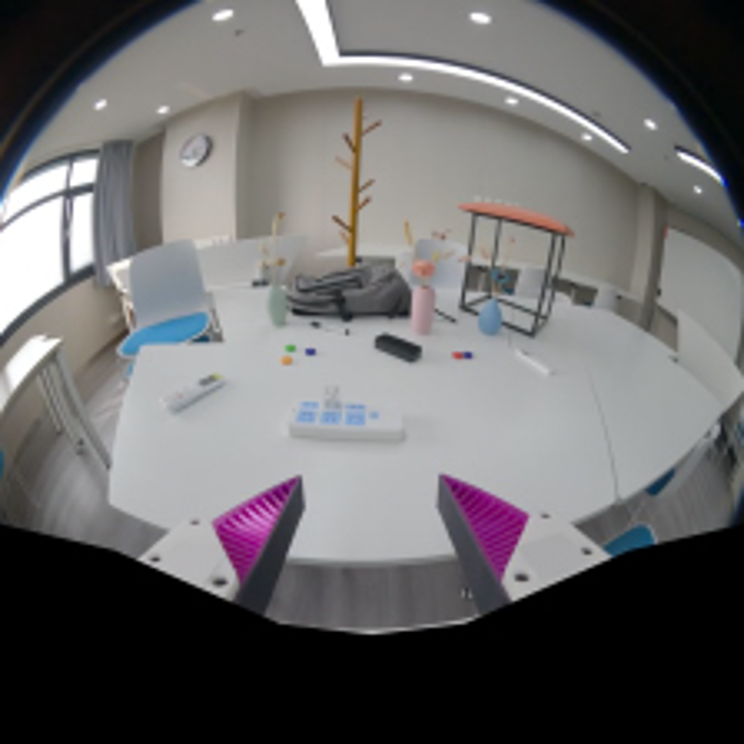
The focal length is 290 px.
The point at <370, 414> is 30 millimetres above the tabletop.
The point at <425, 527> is 0 millimetres above the tabletop.
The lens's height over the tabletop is 384 millimetres.
